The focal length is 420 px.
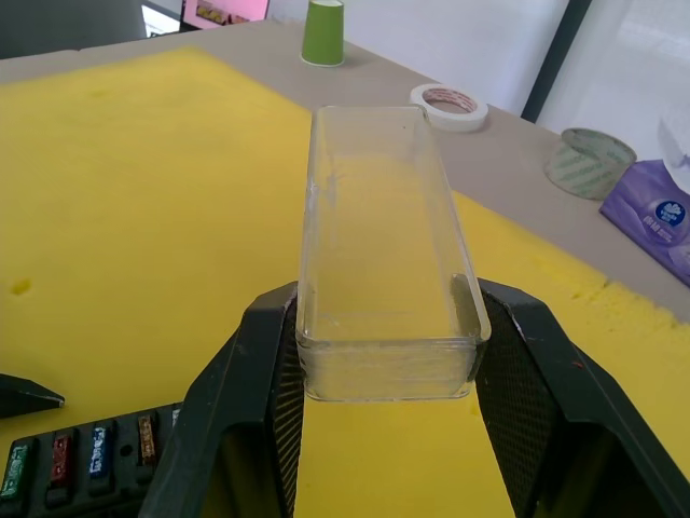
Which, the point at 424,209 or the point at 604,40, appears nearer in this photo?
the point at 424,209

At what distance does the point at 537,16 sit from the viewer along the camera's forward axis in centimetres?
90.2

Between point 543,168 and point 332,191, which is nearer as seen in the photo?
point 332,191

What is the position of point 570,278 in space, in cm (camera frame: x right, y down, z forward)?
(18.2, 1.7, 33.7)

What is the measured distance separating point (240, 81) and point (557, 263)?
422 mm

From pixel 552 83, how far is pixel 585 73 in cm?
6.6

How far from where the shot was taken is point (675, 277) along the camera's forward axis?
14.81 inches

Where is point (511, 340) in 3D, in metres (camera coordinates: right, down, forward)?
(0.028, 0.014, 0.071)

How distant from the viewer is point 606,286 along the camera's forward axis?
0.335 m

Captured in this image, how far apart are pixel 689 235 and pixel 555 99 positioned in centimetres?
70.2

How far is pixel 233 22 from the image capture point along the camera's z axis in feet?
4.037

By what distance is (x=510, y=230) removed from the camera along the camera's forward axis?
1.226ft

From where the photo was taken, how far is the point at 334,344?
0.073 meters

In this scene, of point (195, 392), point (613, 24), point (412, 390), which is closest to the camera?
point (195, 392)

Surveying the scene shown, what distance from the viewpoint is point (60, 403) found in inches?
8.34

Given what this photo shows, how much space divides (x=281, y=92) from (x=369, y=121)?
462 mm

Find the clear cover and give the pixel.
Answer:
(382, 247)

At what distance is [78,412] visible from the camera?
212 millimetres
